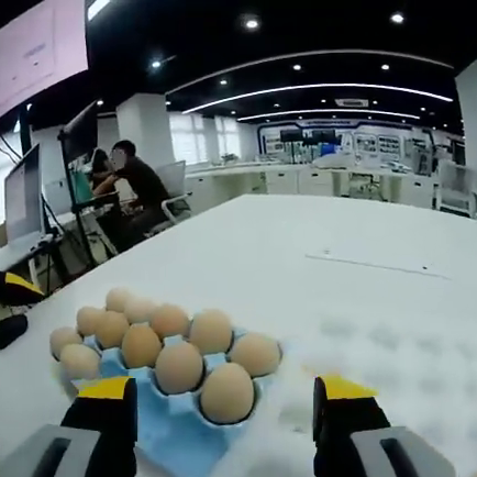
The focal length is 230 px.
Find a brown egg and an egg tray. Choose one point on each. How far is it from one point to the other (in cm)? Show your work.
Brown egg: pixel (210, 332), depth ≈ 20.4 cm
Egg tray: pixel (185, 444), depth ≈ 12.5 cm
Difference in the image plane ≈ 6.5 cm
Depth difference = 20.4 - 12.5 = 7.9 cm
Total distance = √(difference in the image plane² + depth difference²) = √(6.5² + 7.9²) = 10.2 cm
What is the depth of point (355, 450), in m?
0.047
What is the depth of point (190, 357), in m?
0.174
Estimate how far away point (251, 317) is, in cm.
28.9
